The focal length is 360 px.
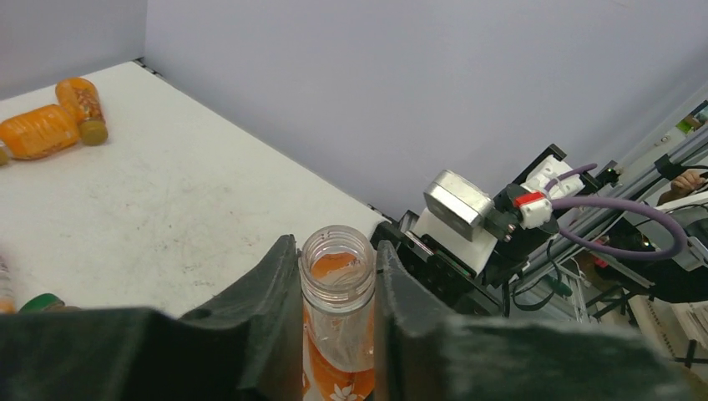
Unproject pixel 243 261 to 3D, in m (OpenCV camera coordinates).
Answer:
(-0.181, 0.093, 0.600)

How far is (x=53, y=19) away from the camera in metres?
0.615

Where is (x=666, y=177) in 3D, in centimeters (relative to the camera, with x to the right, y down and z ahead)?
(53.3, -4.6, 60.4)

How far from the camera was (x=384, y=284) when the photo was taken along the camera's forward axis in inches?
3.74

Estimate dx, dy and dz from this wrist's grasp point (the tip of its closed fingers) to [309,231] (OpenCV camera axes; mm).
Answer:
(-78, 35, 556)

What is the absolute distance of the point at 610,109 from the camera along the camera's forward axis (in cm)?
66.3

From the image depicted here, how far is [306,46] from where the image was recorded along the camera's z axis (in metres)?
0.730

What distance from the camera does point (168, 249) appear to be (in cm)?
55.7

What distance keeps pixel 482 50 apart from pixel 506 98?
4.02 inches

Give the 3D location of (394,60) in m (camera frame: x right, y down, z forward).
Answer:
(0.082, -0.278, 0.695)

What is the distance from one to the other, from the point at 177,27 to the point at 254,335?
92.0cm

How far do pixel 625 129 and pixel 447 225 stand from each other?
626 mm

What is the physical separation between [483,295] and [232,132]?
0.690m

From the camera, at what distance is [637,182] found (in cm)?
64.0

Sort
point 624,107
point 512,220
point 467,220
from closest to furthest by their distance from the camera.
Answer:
point 467,220
point 512,220
point 624,107

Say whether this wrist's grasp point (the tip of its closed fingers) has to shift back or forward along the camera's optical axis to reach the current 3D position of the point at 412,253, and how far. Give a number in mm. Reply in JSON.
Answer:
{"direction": "forward", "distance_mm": 130}

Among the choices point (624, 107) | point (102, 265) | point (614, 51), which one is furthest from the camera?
point (624, 107)

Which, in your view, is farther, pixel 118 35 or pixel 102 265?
pixel 118 35

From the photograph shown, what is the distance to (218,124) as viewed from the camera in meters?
0.797

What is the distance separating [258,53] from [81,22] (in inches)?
12.63

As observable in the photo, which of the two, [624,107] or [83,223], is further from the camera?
[624,107]

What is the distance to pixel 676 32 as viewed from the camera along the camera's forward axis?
0.580 metres

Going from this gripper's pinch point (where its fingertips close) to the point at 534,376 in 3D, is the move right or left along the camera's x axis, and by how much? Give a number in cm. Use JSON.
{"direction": "right", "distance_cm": 2.0}

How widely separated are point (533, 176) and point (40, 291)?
2.219 feet

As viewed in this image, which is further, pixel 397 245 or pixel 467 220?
pixel 397 245

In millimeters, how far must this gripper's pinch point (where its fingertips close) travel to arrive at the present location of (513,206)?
175

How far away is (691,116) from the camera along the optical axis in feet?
2.111
